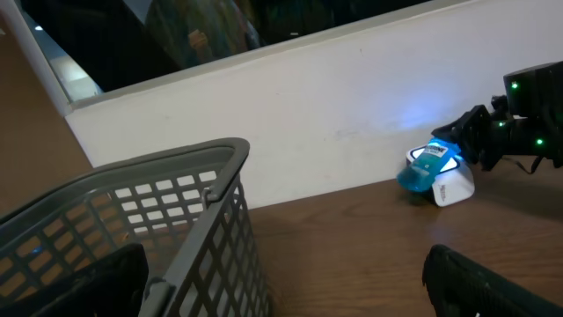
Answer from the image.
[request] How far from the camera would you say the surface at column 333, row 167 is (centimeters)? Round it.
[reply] I'd estimate 68 cm.
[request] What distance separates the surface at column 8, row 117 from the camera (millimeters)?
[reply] Looks like 528 mm.
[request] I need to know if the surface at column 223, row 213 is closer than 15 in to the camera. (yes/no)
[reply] Yes.
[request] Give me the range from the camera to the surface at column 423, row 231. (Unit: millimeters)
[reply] The camera is 510 mm from the surface at column 423, row 231.
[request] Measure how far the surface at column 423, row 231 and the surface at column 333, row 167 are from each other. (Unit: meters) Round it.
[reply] It comes to 0.24 m.
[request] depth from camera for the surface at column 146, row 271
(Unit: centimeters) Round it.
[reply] The camera is 10 cm from the surface at column 146, row 271.
